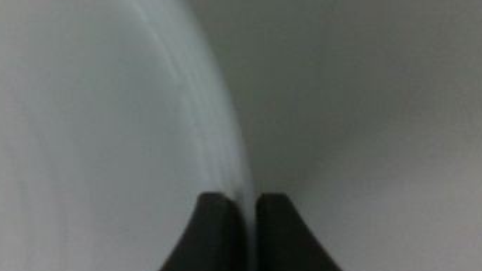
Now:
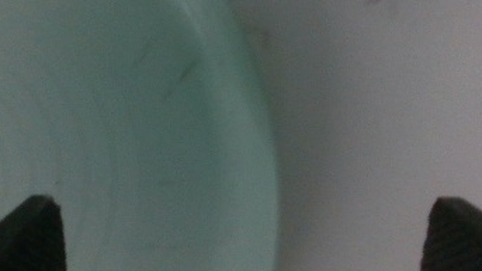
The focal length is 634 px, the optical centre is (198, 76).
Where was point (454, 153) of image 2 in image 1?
out of view
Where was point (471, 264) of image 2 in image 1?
on the gripper
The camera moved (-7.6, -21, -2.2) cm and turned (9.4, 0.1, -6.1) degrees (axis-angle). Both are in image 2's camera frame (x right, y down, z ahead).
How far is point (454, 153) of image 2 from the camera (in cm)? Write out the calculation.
Same point in image 1: out of view, so can't triangulate
Depth by eye ≈ 14.8 cm
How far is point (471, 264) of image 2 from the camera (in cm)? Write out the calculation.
Same point in image 1: it moves with the camera, so can't triangulate
Depth by eye ≈ 9.8 cm
